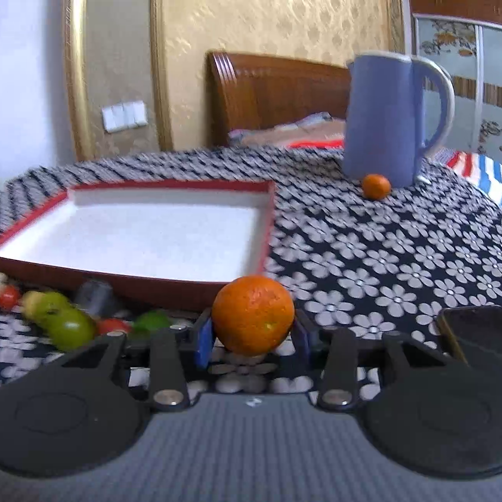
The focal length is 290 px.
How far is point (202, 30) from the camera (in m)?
1.05
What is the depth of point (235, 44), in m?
1.19
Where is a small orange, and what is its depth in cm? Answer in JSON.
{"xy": [376, 186], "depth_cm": 38.5}
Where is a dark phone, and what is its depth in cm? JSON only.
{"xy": [485, 336], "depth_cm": 15.4}
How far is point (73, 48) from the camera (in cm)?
70.9
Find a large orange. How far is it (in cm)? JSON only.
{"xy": [253, 314], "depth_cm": 12.1}
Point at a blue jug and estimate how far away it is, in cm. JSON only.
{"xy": [384, 119], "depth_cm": 40.7}
